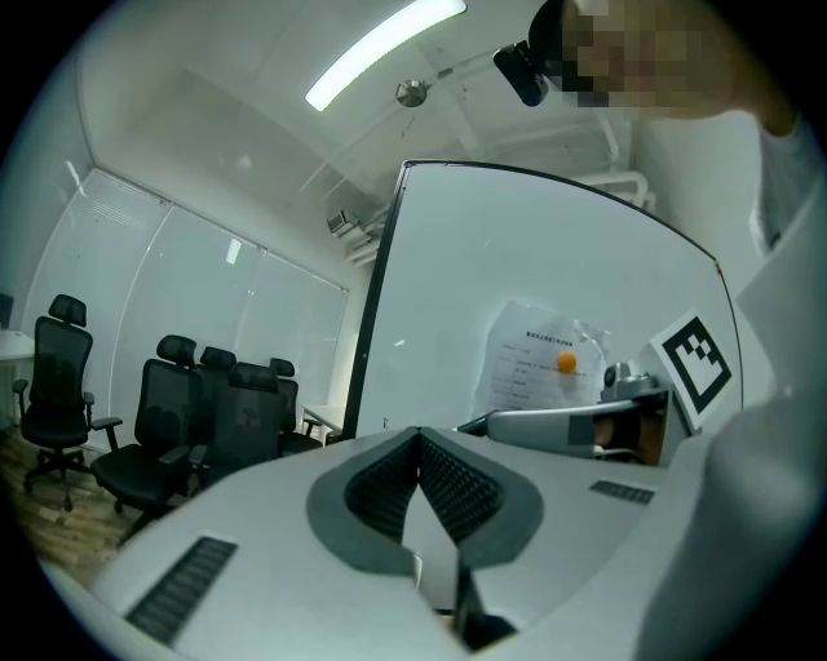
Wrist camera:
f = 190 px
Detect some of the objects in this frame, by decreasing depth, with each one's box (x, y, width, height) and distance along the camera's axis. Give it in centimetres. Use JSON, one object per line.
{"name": "whiteboard", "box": [235, 254, 111, 150], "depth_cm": 198.2}
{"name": "white table", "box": [304, 404, 41, 30], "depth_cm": 173.3}
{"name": "black office chair", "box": [270, 359, 53, 97], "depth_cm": 141.9}
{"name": "whiteboard", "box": [348, 163, 394, 272], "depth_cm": 29.9}
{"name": "white paper sheet", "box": [473, 302, 134, 115], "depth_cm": 23.8}
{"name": "orange round magnet", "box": [557, 351, 19, 23], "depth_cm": 22.7}

